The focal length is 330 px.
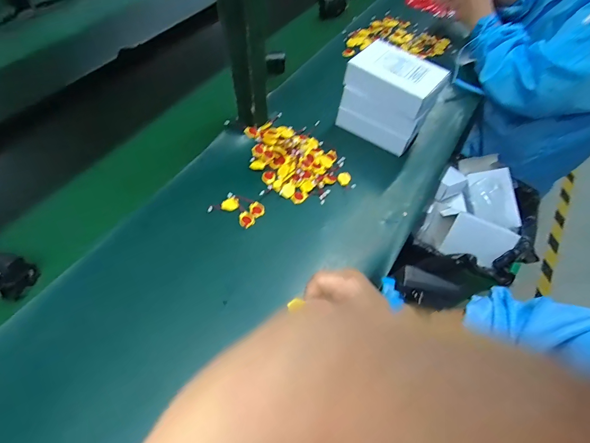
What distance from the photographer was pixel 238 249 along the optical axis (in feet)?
1.532

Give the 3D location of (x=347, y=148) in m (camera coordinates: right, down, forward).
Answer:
(0.101, -0.142, 0.632)

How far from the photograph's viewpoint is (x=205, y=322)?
17.01 inches

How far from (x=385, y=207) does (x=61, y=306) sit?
0.459 m

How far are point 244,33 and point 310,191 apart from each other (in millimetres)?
241

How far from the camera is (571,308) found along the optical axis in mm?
356

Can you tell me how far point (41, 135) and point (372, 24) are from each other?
2.650ft

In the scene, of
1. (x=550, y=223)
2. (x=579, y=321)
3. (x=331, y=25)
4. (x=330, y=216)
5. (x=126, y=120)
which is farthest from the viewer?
(x=550, y=223)

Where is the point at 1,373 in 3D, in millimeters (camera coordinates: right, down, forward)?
(-319, 166, 355)

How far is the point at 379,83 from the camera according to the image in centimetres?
51.0

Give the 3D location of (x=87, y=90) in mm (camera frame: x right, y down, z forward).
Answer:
(-433, -272, 680)

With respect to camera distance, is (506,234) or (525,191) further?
(525,191)

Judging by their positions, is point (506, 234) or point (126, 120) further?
point (126, 120)

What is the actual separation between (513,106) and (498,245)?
12.39 inches

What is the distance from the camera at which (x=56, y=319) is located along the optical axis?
1.259 ft

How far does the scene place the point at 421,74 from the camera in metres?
0.521

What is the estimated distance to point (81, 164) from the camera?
0.699 m

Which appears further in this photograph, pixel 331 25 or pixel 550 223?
pixel 550 223

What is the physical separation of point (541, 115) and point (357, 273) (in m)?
0.633

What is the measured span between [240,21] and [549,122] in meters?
0.702

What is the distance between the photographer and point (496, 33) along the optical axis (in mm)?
704

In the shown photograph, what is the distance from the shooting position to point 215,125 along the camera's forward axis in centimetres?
57.6

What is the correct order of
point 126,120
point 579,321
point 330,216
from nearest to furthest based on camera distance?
point 579,321
point 330,216
point 126,120
